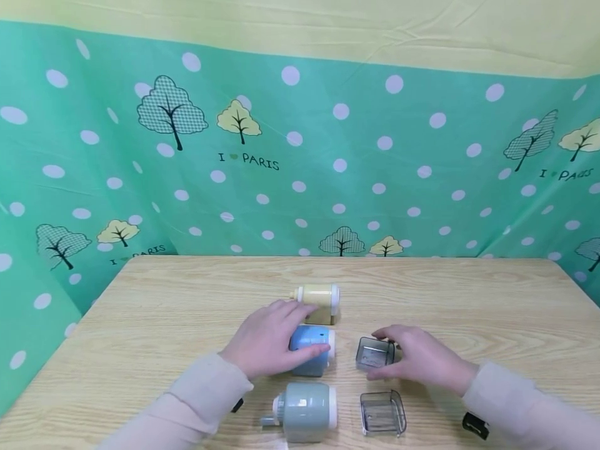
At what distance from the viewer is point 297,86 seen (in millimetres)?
439

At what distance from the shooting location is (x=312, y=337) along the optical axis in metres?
0.422

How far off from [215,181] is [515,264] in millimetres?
691

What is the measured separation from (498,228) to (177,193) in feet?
2.232

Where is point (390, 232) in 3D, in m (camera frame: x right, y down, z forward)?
(0.202, 0.018, 0.632)

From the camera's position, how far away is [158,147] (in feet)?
1.743

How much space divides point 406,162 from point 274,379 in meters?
0.453

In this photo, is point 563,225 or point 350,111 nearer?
point 350,111

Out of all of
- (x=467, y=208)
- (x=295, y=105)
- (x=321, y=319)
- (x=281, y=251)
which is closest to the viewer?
(x=295, y=105)

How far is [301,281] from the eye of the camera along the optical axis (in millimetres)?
625

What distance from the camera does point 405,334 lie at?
0.404 meters

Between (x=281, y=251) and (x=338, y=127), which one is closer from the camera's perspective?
(x=338, y=127)

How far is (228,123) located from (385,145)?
27.1 cm

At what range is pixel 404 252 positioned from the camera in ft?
2.180

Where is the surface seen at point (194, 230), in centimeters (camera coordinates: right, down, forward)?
(-22.7, 1.2, 65.5)

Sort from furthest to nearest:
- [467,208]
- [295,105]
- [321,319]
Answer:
[467,208]
[321,319]
[295,105]

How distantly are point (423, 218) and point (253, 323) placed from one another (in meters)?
0.412

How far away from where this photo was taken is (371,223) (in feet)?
2.011

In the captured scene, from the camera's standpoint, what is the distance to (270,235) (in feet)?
2.145

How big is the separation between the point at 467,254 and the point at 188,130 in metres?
0.653

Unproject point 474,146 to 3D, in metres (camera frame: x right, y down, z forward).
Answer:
(0.300, -0.149, 0.477)

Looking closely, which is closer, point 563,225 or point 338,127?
point 338,127

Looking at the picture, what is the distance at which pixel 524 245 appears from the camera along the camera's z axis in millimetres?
629
